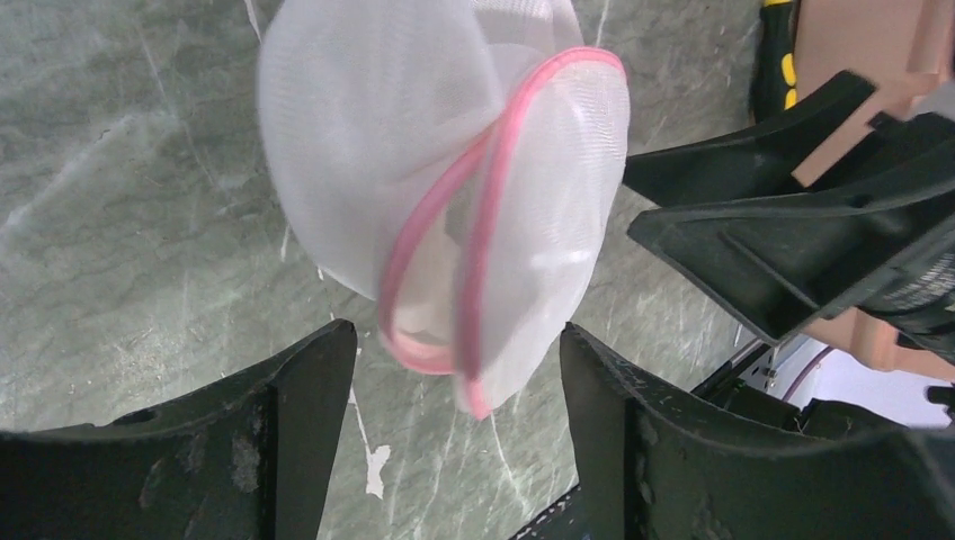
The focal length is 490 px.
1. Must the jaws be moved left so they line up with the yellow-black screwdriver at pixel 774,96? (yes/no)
No.
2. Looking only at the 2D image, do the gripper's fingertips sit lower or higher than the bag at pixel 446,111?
Lower.
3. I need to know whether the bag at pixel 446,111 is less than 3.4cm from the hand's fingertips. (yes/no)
No.
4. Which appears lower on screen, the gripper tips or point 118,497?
Point 118,497.
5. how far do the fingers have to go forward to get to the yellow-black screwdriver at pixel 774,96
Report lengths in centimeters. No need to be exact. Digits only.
27
